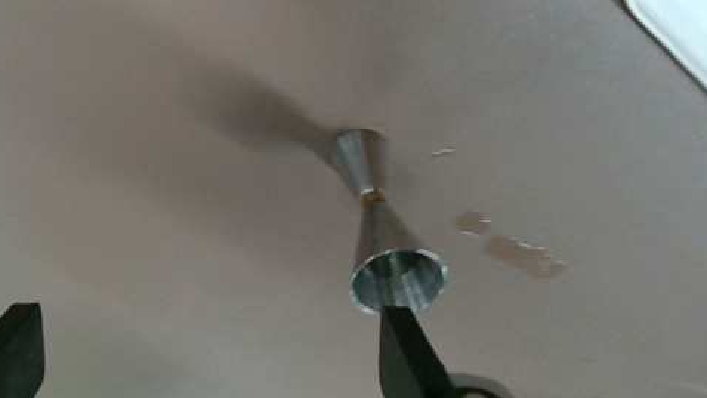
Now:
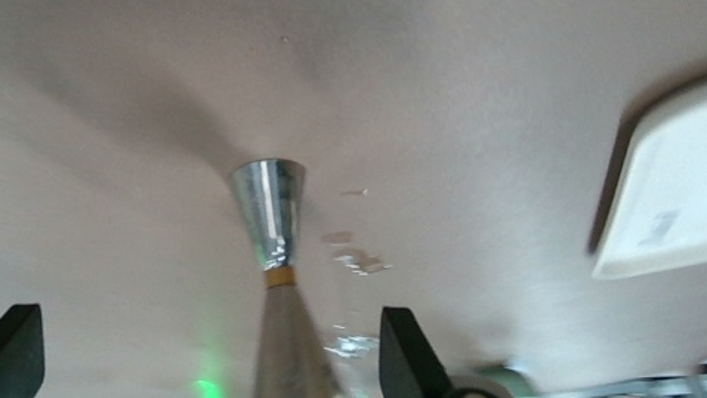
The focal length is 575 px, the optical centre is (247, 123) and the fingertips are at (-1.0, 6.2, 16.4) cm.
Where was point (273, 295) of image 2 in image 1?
[367, 216]
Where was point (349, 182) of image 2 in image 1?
[433, 141]
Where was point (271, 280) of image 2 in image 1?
[365, 208]
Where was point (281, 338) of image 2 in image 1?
[367, 239]
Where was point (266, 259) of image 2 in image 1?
[362, 197]
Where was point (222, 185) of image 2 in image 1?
[331, 169]
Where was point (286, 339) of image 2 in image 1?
[368, 238]
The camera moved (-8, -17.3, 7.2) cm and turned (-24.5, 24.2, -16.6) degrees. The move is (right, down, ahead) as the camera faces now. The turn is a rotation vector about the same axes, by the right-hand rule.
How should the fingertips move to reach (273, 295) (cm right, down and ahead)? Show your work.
Match in image 1: (367, 216)
Lens distortion: small
With the camera's turn undone = (367, 216) rotated by (24.5, -24.2, 16.6) degrees = (125, -40)
Parallax in y = -40 - 295 = -335 px
Pixels from centre = -40 - 123 = -163 px
Depth = (focal length * move down - pixels from centre * move ahead) / parallax = (575 * (-17.3) - (-163) * 7.2) / (-335) = (-9947.5 - (-1173.6)) / (-335) = -8773.9 / (-335) = 26.2 cm
Right of the camera = (x - centre x) * depth / focal length = (273 - 247) * 26.2 / 575 = 1.2 cm
Down from the camera = (y - centre y) * depth / focal length = (295 - 123) * 26.2 / 575 = 7.8 cm
From the fingertips = (right, down, depth) - fingertips = (1.2, 7.8, 26.2) - (-1.0, 6.2, 16.4) = (2.2, 1.6, 9.8) cm
Is that point where the fingertips would close? no
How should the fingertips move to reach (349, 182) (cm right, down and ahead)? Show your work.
Match in image 1: (433, 141)
Lens distortion: small
With the camera's turn undone = (433, 141) rotated by (24.5, -24.2, 16.6) degrees = (212, -93)
Parallax in y = -93 - 182 = -275 px
Pixels from centre = -93 - 123 = -216 px
Depth = (focal length * move down - pixels from centre * move ahead) / parallax = (575 * (-17.3) - (-216) * 7.2) / (-275) = (-9947.5 - (-1555.2)) / (-275) = -8392.3 / (-275) = 30.5 cm
Right of the camera = (x - centre x) * depth / focal length = (349 - 247) * 30.5 / 575 = 5.4 cm
Down from the camera = (y - centre y) * depth / focal length = (182 - 123) * 30.5 / 575 = 3.1 cm
From the fingertips = (right, down, depth) - fingertips = (5.4, 3.1, 30.5) - (-1.0, 6.2, 16.4) = (6.4, -3.1, 14.1) cm
Is that point where the fingertips would close? no
